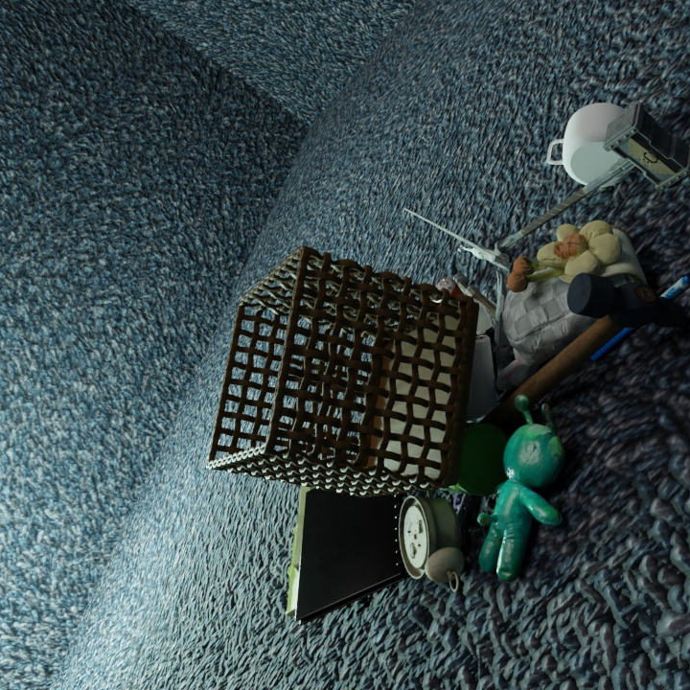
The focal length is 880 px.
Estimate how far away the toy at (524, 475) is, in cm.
92.5
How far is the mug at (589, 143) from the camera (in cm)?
113.6
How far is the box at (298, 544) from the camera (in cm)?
135.8
